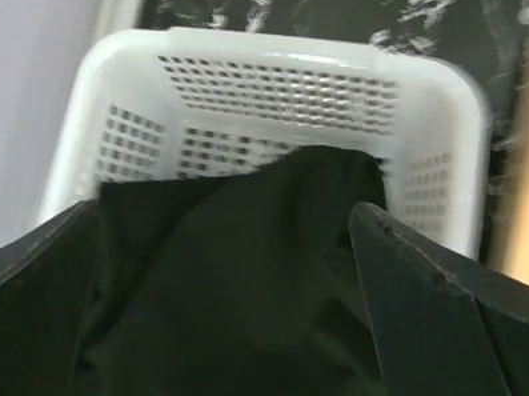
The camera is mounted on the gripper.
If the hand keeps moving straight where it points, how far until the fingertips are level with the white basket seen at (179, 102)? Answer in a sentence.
The approach depth from the fingertips to the white basket is about 22.1 cm.

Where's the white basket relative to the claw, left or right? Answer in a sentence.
In the photo, the white basket is found to the left of the gripper.

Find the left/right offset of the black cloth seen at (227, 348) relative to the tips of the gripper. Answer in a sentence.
The off-center distance of the black cloth from the gripper centerline is 0.4 cm left.

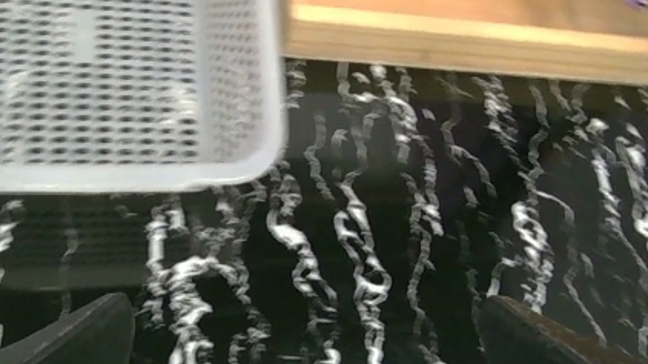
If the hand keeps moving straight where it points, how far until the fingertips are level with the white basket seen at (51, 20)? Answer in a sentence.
The approach depth from the fingertips to the white basket is about 35.2 cm.

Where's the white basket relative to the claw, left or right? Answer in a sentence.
In the photo, the white basket is found to the left of the gripper.

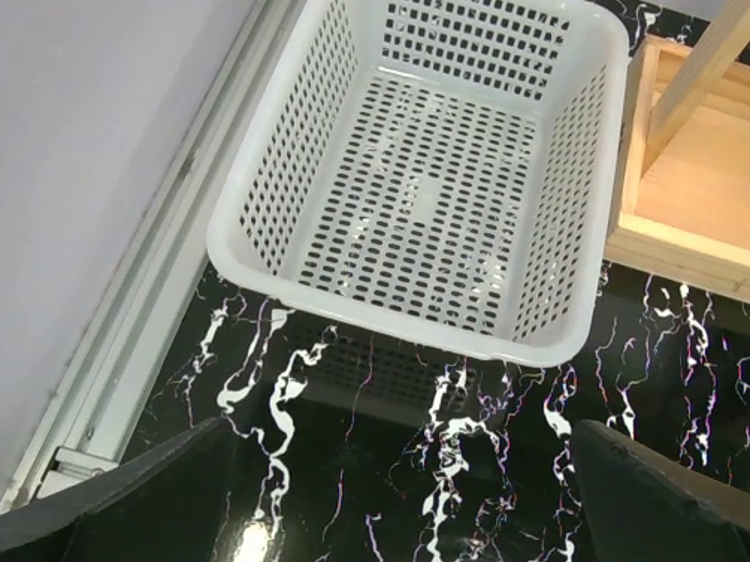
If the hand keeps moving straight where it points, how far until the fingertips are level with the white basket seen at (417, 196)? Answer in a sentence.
The approach depth from the fingertips to the white basket is about 37.7 cm.

